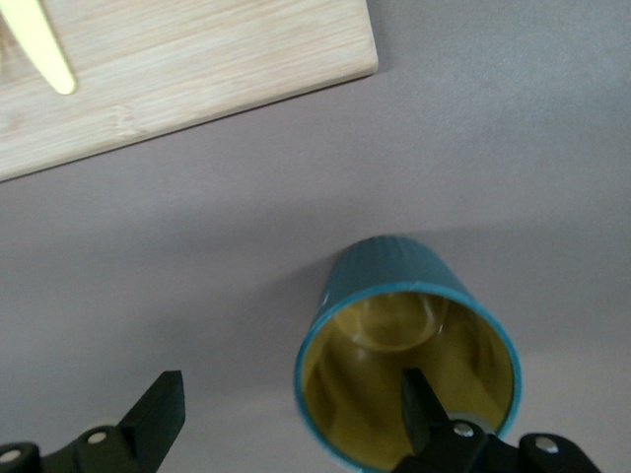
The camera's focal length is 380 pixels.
How far away from the fingertips is the cutting board at (x=161, y=66)?
a: 88 mm
b: 173 mm
Answer: b
How much farther forward along the approach axis is the cup at (x=395, y=310) than the fingertips?
a: 58 mm
b: 109 mm
Answer: a
Report the cup at (x=395, y=310)'s offset above or below the gripper's aim line in the end effector's frame. A rough figure will do.
Answer: 11 mm up
Should the hand be moved left or right to match up with the cup at (x=395, y=310)?
a: right
b: left
Answer: a
